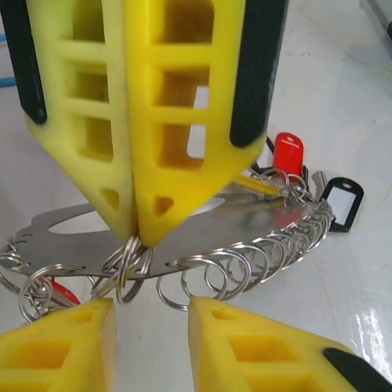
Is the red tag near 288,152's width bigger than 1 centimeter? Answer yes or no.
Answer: Yes.
